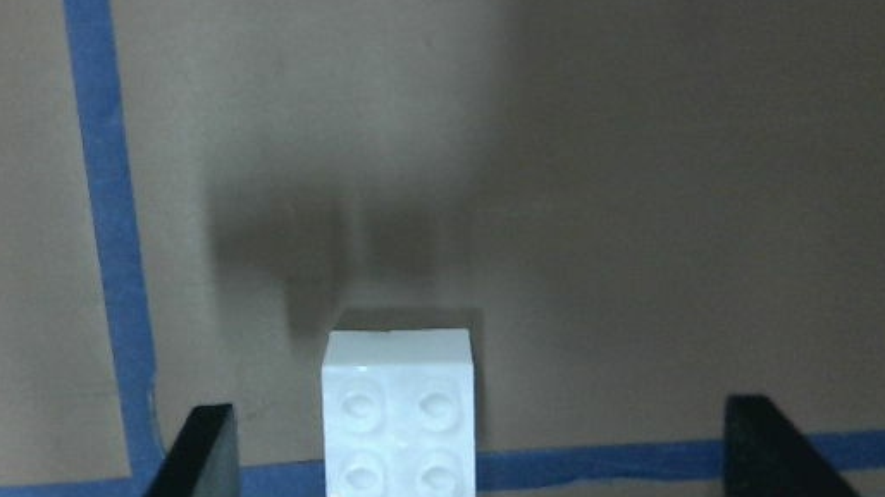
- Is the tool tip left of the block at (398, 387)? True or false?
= False
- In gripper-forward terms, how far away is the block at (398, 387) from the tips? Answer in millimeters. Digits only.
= 9
